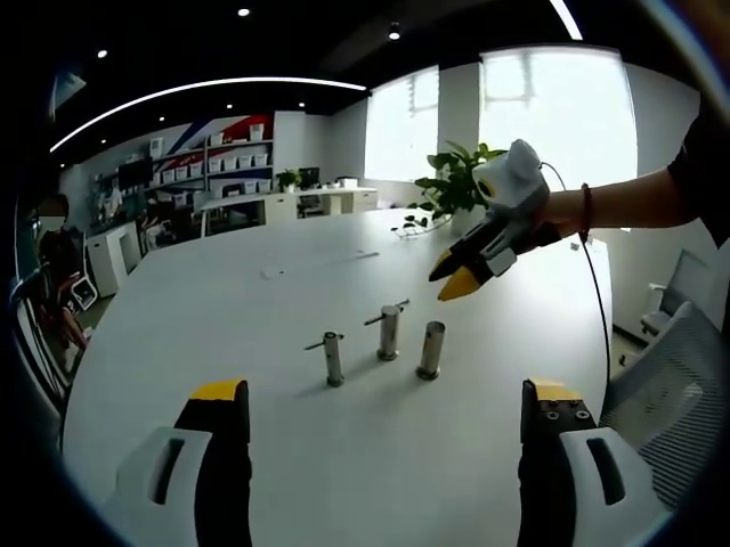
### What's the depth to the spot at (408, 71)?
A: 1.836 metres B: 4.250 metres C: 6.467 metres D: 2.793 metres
D: 2.793 metres

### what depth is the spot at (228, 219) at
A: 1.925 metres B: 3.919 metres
B: 3.919 metres

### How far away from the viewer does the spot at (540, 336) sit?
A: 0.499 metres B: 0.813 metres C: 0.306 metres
C: 0.306 metres

